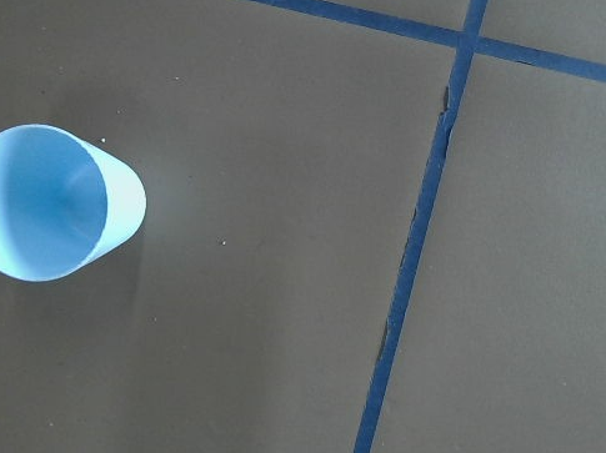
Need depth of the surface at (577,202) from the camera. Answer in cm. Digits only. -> 34.5
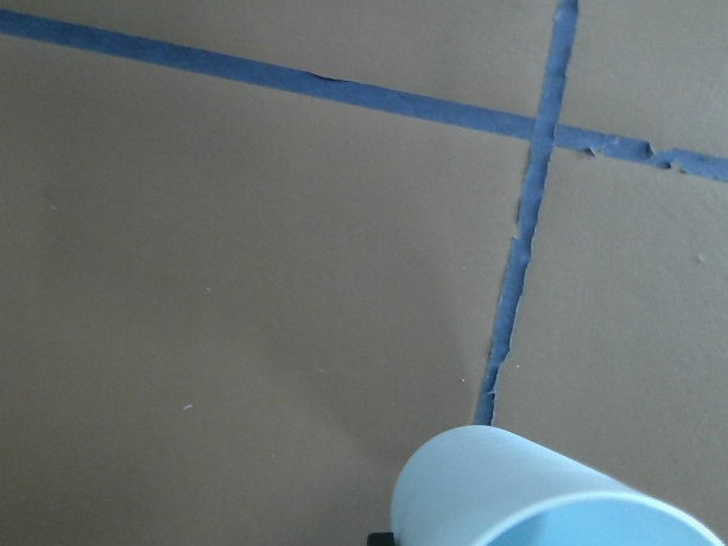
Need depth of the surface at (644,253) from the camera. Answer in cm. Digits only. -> 24.1
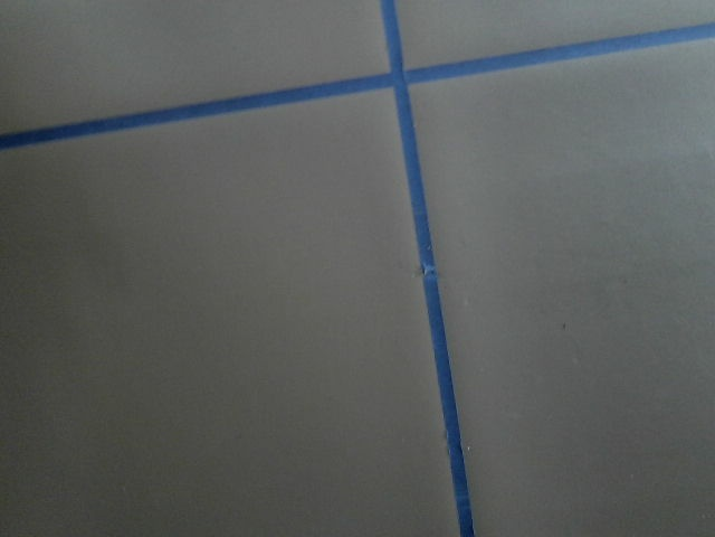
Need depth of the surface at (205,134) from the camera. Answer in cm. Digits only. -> 35.8
